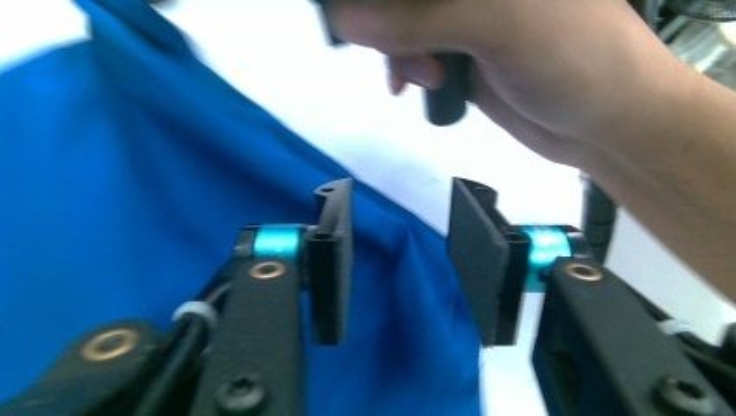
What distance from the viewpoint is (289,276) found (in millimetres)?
70

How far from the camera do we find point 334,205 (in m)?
0.095

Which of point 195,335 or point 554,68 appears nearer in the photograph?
point 195,335

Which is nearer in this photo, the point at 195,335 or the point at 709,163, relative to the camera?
the point at 195,335

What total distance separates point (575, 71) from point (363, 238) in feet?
0.372

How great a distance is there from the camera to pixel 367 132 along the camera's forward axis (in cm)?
22.2

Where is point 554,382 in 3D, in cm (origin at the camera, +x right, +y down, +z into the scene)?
(3.5, 3.2, 6.9)

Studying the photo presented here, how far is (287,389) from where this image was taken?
0.153 ft

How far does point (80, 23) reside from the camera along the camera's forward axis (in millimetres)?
178

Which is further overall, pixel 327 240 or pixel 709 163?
pixel 709 163

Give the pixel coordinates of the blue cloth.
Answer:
(131, 215)

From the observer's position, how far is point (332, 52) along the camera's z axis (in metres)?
0.252

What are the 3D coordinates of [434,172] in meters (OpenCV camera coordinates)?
(0.042, -0.021, 0.230)

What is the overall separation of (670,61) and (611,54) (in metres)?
0.024

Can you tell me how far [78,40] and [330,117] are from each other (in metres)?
0.124

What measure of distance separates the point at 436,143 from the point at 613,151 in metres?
0.119

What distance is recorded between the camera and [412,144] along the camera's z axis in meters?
0.235

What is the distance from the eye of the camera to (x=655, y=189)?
0.145m
